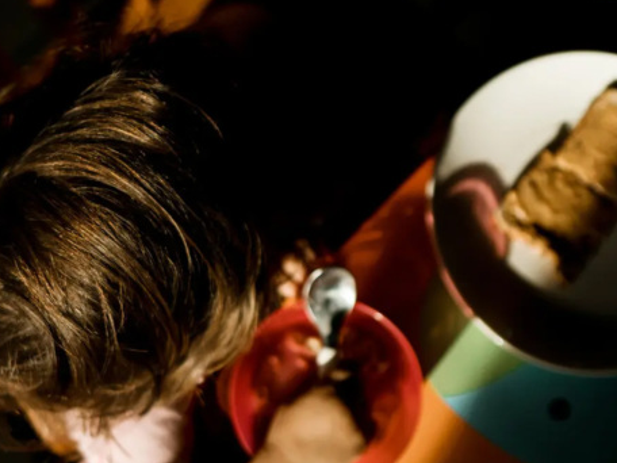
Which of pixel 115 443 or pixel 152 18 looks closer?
pixel 115 443

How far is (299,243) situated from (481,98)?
253 millimetres

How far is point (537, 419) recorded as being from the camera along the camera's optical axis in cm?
59

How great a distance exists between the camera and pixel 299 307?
2.05 feet

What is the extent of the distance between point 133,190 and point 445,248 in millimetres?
263

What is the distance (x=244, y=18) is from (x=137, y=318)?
377 mm

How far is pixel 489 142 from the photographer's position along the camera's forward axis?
0.62 m

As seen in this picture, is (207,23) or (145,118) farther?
(207,23)

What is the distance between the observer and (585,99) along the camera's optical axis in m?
0.63

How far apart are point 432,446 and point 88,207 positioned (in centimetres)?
35

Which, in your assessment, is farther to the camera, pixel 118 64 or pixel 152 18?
pixel 152 18

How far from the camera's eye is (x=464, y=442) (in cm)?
60

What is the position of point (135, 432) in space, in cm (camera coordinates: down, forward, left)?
(19, 64, 16)

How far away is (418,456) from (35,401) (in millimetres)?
337

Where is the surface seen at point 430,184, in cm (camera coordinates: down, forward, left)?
(-4, 59, -10)

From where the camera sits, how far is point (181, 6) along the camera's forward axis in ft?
2.74

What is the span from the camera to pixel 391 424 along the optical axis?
0.59 m

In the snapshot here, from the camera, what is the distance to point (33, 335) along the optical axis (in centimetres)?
57

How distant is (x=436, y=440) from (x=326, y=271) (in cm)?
17

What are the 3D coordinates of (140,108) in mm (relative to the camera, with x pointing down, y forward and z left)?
(-104, 610, 144)

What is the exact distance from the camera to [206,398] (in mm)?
719
